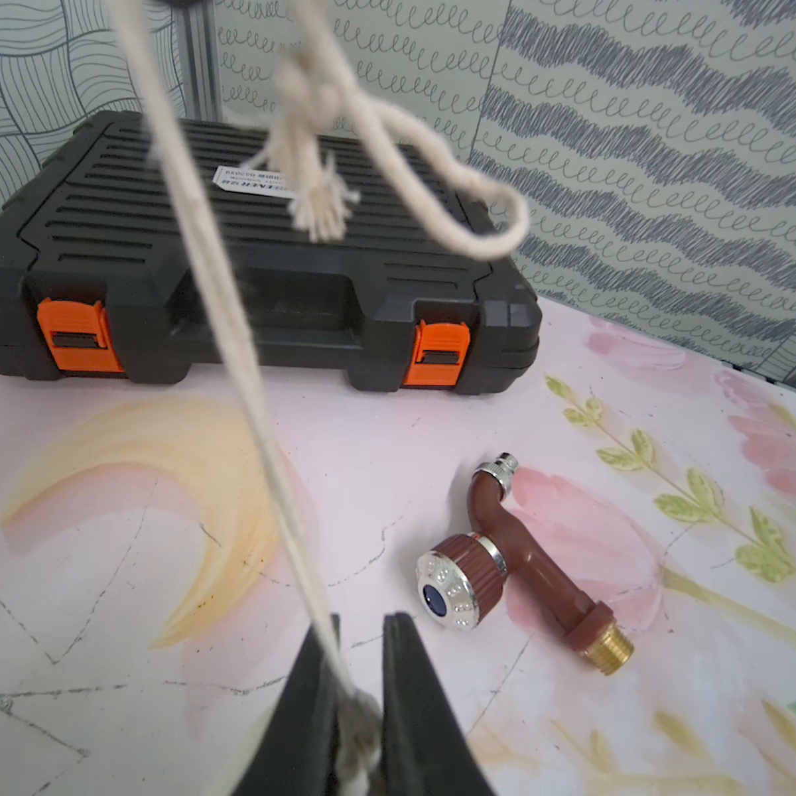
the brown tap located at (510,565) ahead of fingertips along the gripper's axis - 0.110 meters
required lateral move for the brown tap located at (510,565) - right
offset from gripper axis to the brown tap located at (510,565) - right by 0.079 meters, then down by 0.099 meters
